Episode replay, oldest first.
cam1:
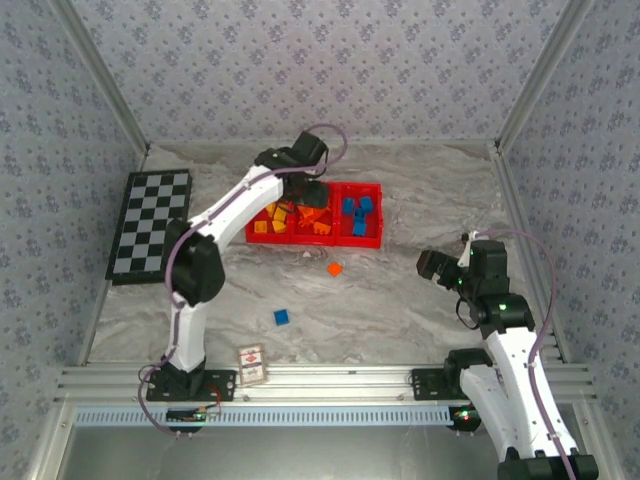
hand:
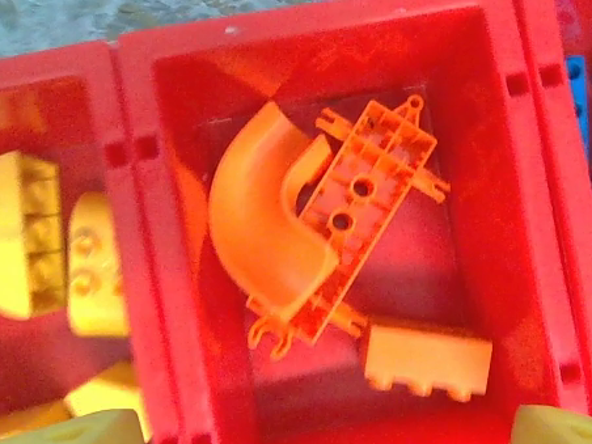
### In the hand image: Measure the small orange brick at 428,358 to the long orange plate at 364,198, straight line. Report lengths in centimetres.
Approx. 6.7 centimetres.

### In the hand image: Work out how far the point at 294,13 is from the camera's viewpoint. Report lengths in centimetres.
Approx. 15.4 centimetres.

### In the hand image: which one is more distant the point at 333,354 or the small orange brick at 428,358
The point at 333,354.

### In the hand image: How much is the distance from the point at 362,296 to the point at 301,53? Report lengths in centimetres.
Approx. 10.8 centimetres.

